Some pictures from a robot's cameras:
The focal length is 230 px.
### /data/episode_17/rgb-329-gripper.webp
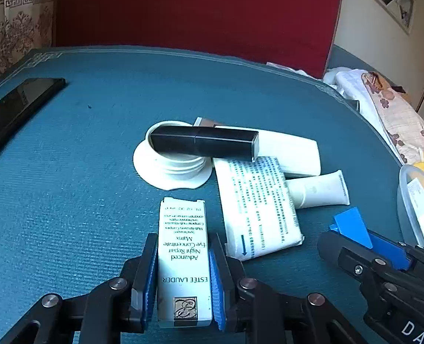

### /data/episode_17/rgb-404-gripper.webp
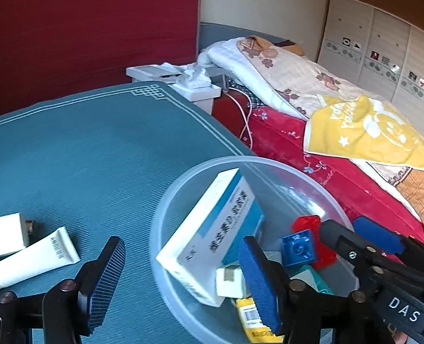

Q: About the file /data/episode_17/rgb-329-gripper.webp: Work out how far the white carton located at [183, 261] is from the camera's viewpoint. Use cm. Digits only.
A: 9.8
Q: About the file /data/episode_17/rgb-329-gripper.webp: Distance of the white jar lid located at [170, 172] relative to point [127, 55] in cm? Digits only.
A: 31.6
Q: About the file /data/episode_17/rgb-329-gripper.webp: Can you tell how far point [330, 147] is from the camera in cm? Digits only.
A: 28.3
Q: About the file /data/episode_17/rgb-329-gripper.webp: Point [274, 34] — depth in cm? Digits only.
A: 114.9
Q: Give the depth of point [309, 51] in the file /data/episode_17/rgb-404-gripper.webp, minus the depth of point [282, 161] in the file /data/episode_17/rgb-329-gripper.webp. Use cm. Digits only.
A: 289.9
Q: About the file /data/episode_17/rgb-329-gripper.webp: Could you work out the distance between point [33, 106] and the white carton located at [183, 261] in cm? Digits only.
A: 22.8
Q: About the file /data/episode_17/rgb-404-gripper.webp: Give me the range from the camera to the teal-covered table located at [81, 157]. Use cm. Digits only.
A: 28.3
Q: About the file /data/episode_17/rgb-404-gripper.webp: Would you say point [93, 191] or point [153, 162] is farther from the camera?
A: point [153, 162]
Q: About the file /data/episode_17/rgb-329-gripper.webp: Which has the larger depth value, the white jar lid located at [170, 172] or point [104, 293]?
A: white jar lid located at [170, 172]
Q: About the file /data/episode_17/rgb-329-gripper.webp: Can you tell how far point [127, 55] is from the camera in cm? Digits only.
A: 35.7
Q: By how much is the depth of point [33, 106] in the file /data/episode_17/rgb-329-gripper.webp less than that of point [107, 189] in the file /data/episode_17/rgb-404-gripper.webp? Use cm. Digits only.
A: 6.7
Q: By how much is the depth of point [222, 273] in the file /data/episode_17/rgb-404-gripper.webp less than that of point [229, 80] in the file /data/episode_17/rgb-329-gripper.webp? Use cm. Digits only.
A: 19.2
